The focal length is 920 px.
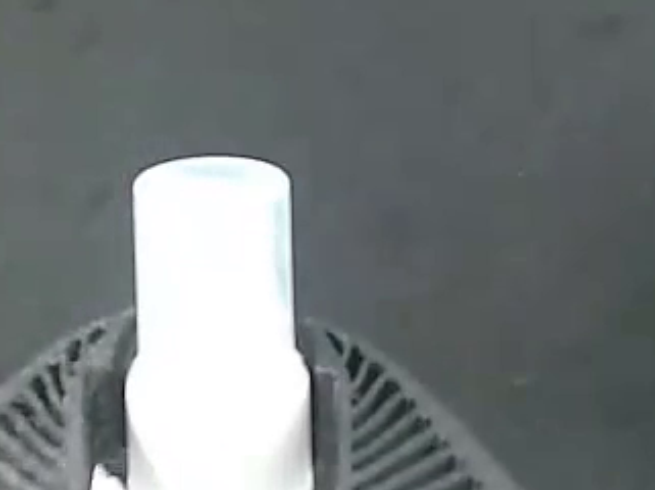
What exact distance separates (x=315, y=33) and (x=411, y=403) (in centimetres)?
29.0

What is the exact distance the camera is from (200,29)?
1.257 ft

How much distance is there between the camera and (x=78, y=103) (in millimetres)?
375

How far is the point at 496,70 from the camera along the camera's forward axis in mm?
371

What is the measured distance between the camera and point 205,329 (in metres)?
0.114

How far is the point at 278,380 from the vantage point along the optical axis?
0.387 feet

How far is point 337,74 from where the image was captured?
1.226 feet

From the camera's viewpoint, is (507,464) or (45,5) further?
(45,5)

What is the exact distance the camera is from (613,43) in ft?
1.221

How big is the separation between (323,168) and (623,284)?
11.8 centimetres

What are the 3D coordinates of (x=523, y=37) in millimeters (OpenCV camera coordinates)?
(79, -84, 375)

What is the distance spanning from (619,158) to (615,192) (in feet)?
0.047

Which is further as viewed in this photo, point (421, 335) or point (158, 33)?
point (158, 33)

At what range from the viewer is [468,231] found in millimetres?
351

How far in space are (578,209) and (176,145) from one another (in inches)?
6.19

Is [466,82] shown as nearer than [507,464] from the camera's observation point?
No

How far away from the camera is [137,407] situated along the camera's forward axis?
118mm

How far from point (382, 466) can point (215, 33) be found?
1.009ft

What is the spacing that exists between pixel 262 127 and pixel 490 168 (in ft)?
0.299

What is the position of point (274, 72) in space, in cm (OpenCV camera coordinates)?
(-2.2, -7.1, 37.5)

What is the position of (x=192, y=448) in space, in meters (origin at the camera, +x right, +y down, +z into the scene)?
(-0.017, 0.026, 0.117)
